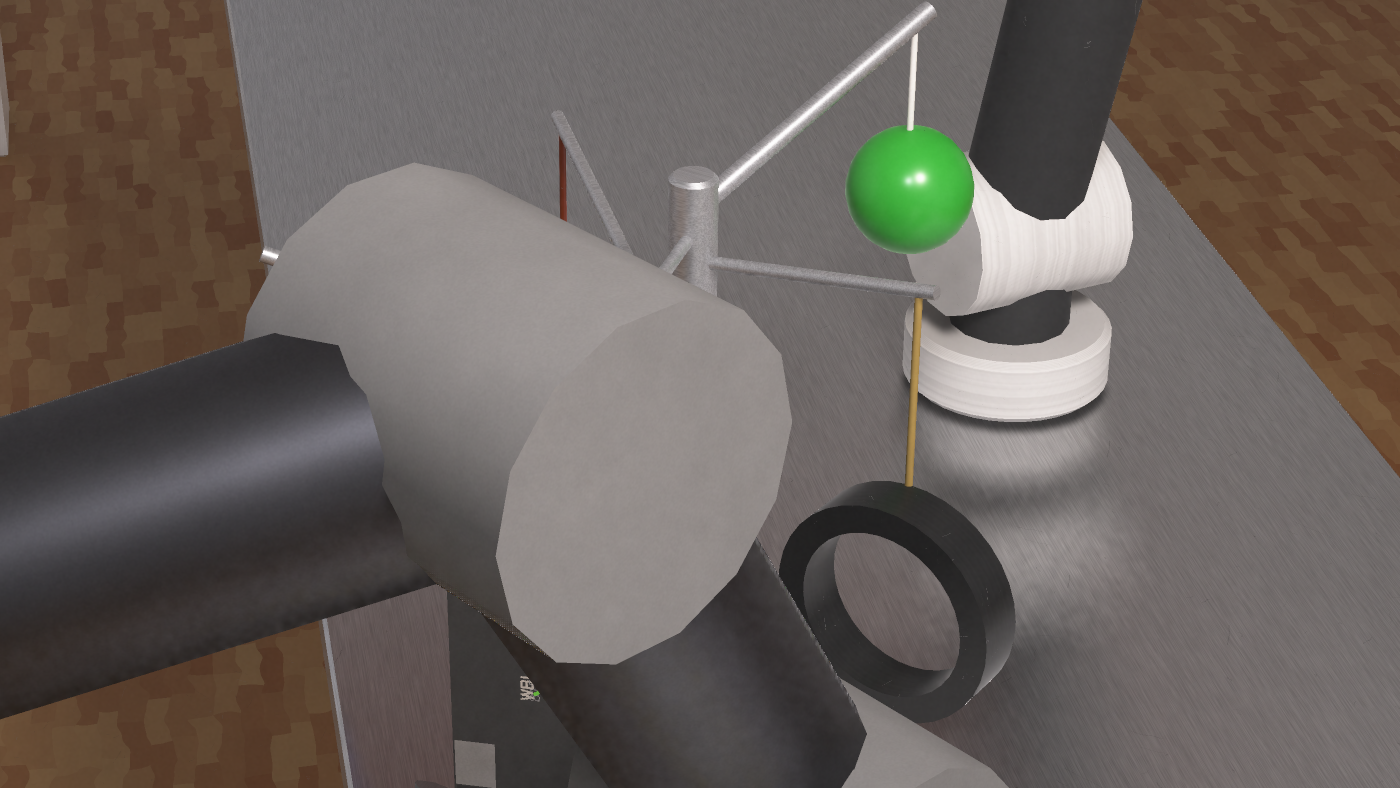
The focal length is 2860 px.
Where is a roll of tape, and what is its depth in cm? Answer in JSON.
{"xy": [949, 562], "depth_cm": 115.0}
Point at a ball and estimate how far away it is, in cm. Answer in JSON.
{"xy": [909, 189], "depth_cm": 123.1}
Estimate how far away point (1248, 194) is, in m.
3.324
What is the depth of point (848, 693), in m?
0.852
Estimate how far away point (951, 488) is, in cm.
141.9
